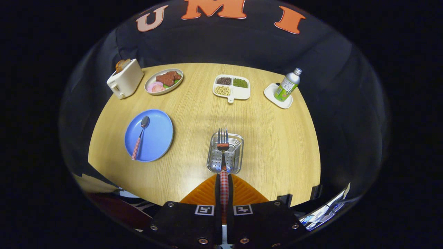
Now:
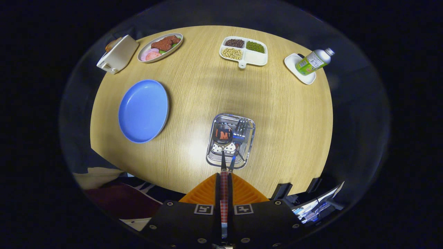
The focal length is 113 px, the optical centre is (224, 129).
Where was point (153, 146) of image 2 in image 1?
[156, 167]
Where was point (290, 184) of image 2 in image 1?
[290, 195]
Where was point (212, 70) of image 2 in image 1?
[207, 105]
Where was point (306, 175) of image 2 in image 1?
[304, 185]
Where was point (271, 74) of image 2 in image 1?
[254, 106]
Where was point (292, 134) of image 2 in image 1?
[279, 151]
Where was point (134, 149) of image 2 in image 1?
[137, 167]
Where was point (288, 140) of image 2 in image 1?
[277, 156]
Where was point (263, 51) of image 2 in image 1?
[247, 86]
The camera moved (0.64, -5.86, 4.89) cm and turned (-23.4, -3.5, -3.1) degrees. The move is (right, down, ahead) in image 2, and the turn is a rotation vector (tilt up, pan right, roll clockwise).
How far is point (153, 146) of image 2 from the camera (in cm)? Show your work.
In image 1: (156, 167)
Lens distortion: too large to triangulate
Depth ≈ 26.5 cm
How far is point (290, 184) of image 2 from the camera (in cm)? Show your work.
In image 1: (290, 195)
Lens distortion: too large to triangulate
Depth ≈ 25.4 cm
